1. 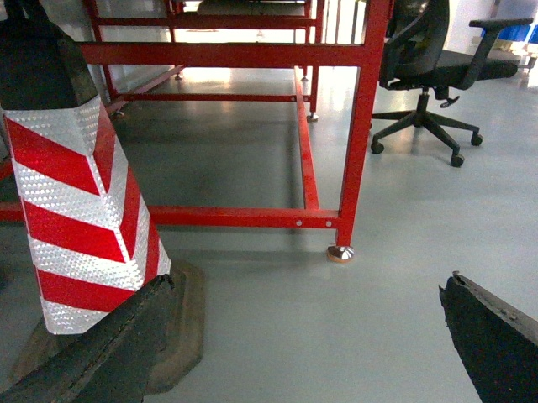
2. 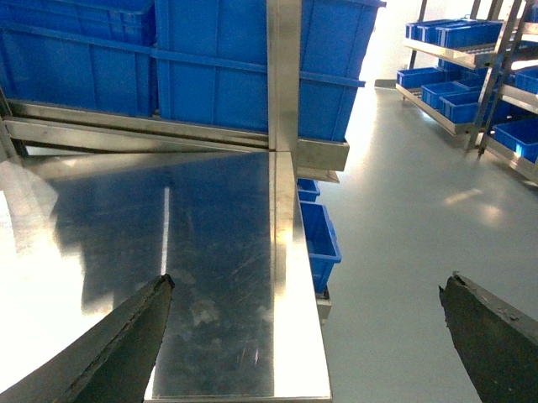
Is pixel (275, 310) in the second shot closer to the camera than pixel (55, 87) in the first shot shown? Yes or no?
yes
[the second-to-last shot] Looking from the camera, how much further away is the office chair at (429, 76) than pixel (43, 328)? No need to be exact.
702 millimetres
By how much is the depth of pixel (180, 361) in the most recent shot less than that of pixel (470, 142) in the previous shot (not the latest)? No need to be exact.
1502 millimetres
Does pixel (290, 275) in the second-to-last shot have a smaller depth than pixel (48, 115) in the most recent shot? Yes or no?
no
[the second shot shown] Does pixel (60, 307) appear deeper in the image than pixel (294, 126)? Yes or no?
no
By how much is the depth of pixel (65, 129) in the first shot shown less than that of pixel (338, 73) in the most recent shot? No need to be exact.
253 millimetres
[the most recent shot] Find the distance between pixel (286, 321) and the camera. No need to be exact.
352 millimetres
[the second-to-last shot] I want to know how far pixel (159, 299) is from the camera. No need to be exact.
95 millimetres
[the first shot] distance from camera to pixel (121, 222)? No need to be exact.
590 millimetres
